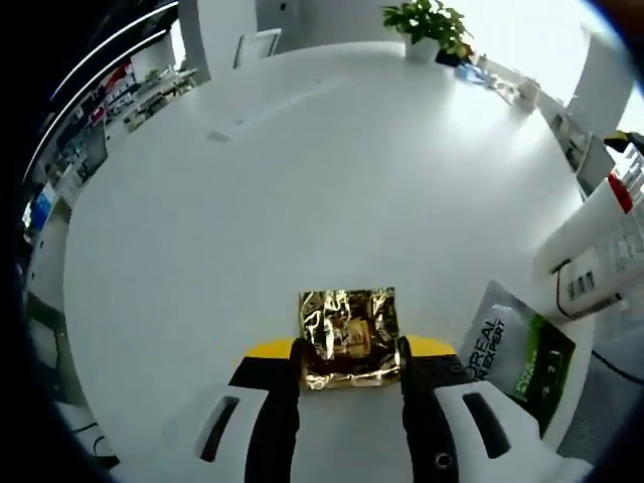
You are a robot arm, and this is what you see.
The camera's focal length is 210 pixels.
- farther from camera: point x=420, y=173 than the gold foil packet at x=349, y=338? Return a boolean.
- True
- What's the range from the camera to point x=224, y=209 in inches?
- Judging by eye, point x=224, y=209 is 6.7 in from the camera.
- Given point x=193, y=296 and point x=338, y=71, return the one farther from the camera.
- When point x=193, y=296 and point x=338, y=71 are compared by camera distance, the farther is point x=338, y=71.
- If I'm looking through this camera, how far away is point x=365, y=180 in inches?
- Relative to the camera, point x=365, y=180 sits at a depth of 7.4 in.
- i need the depth for point x=227, y=91
Report lengths in inches.
- In this image, the depth of point x=227, y=91 is roughly 14.0 in.
